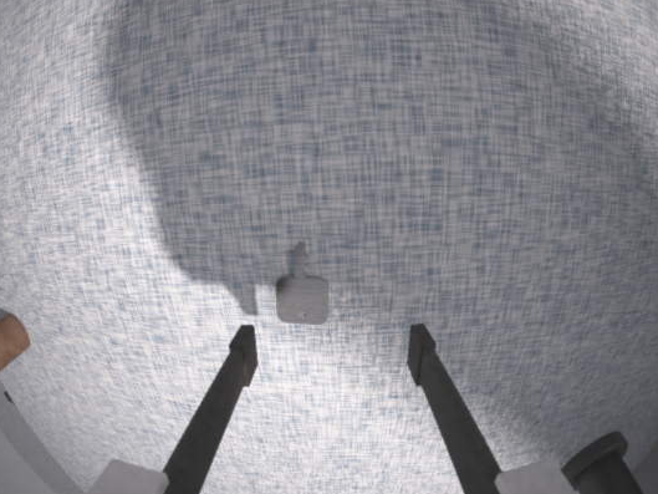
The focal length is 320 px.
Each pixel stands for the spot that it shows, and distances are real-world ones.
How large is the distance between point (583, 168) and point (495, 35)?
85 millimetres

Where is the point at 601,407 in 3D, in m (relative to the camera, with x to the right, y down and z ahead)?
(0.249, 0.149, 0.194)

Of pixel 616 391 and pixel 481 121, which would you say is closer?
pixel 481 121

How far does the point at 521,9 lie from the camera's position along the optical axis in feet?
0.358

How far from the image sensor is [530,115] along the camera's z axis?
12.8 cm

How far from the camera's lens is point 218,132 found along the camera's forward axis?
0.141m

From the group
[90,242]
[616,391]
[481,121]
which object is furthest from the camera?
[616,391]

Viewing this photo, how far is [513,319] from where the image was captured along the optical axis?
6.51 inches

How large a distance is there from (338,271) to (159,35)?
15.5cm

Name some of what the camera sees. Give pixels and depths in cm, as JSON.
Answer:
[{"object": "key", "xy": [301, 294], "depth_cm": 16.2}]

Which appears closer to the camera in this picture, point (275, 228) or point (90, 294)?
point (275, 228)

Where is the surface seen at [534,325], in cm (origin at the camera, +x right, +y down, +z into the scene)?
(12.6, 4.9, 16.6)

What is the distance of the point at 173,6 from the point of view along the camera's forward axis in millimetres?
118

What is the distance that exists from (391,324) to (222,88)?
148 millimetres

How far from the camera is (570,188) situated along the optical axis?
5.43 inches

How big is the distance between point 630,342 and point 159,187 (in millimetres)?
348

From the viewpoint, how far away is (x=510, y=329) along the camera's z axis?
6.60 inches

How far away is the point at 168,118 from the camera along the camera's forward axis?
139mm
